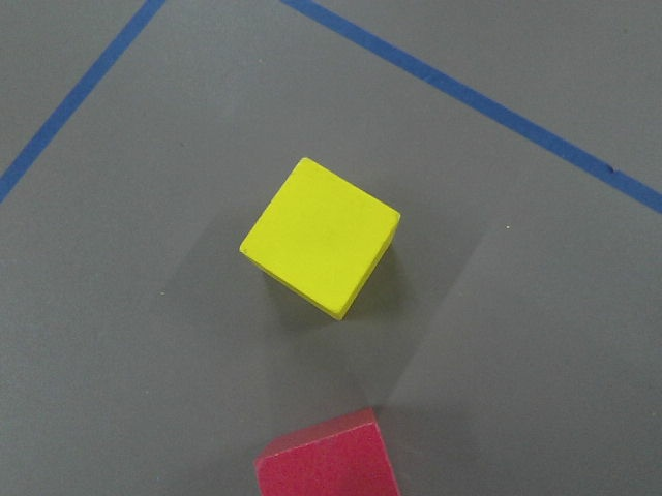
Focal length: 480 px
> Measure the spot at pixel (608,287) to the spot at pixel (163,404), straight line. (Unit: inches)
Approximately 8.9 inches
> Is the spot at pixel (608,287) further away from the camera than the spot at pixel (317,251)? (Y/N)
Y
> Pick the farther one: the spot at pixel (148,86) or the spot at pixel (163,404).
The spot at pixel (148,86)
